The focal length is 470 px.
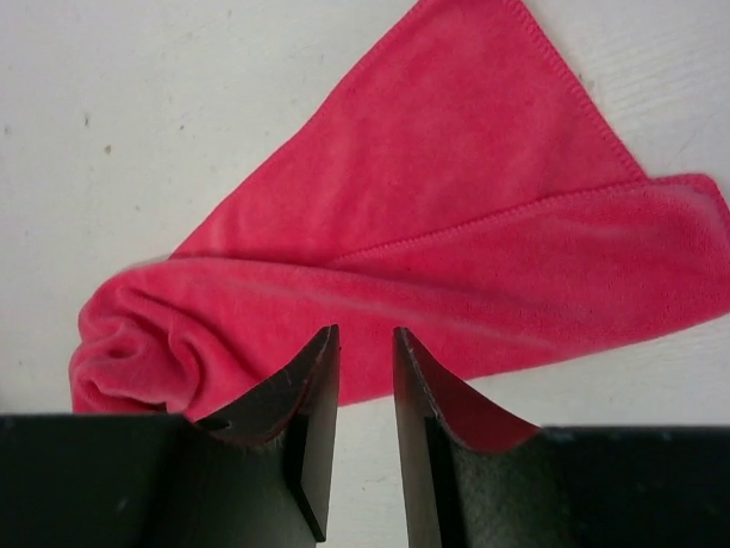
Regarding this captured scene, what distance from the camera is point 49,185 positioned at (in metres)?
0.373

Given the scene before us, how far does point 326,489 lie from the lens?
123mm

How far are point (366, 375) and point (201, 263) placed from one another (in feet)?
0.438

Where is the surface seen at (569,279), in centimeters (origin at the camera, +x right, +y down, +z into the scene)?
(10.6, 0.3, 24.0)

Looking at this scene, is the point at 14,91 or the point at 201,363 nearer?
the point at 201,363

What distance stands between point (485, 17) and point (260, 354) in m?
0.241

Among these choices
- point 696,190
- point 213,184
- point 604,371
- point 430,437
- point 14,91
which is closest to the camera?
point 430,437

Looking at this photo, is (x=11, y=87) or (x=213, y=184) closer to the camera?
(x=213, y=184)

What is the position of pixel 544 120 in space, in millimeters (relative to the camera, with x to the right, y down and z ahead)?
(89, -75, 230)

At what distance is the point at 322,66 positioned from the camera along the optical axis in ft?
0.877

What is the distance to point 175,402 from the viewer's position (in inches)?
12.67

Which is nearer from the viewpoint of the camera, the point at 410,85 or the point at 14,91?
the point at 410,85

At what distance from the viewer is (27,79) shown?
0.355 m

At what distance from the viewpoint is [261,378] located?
1.054 feet

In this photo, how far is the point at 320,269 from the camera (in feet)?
0.907

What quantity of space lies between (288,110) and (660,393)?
0.259 meters

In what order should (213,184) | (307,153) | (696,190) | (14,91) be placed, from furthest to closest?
(14,91) → (213,184) → (307,153) → (696,190)

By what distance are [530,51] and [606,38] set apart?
0.033 metres

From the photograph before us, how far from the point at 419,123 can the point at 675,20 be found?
4.78 inches

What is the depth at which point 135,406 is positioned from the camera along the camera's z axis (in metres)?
0.341

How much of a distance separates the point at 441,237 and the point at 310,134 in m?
0.099

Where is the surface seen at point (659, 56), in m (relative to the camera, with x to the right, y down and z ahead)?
(0.132, -0.098, 0.208)

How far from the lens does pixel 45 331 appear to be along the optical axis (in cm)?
41.8
